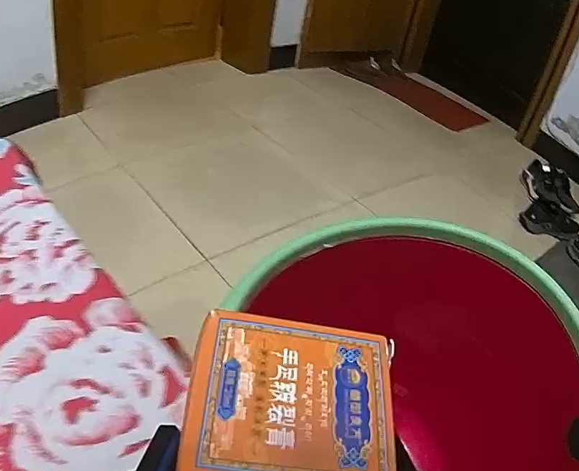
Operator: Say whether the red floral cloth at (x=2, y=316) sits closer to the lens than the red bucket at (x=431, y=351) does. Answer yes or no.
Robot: Yes.
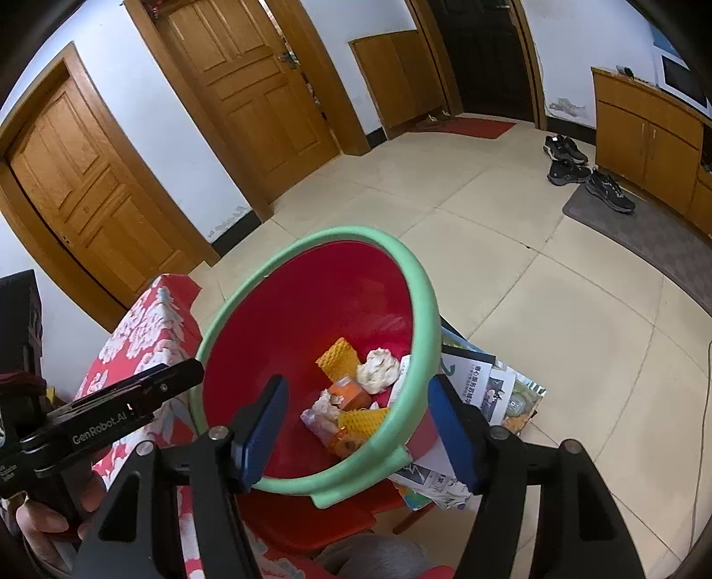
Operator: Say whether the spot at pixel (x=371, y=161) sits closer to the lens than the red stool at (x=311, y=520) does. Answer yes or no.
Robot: No.
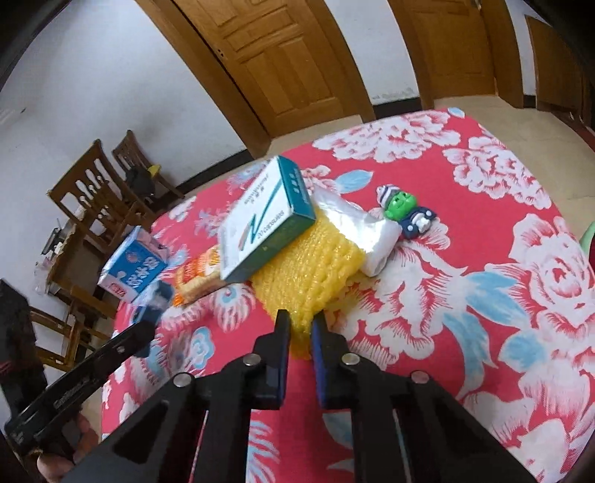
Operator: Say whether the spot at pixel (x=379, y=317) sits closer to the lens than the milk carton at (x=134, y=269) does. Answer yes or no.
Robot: Yes.
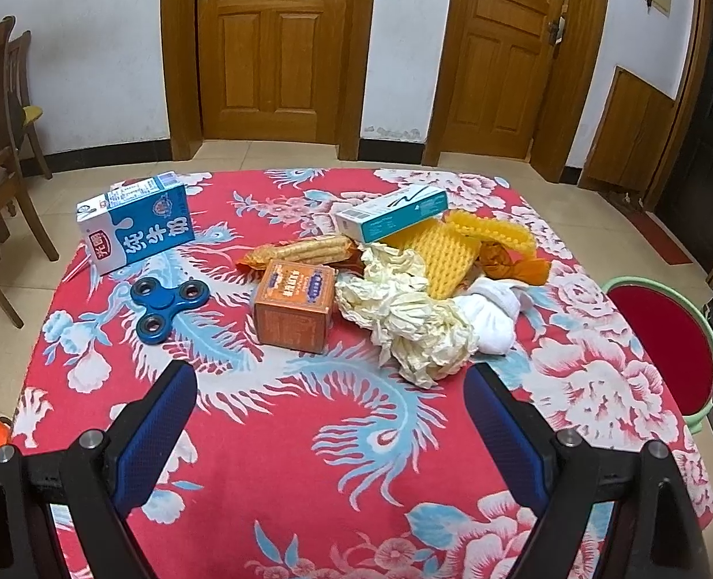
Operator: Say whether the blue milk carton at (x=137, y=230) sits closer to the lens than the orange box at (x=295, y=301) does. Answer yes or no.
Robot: No.
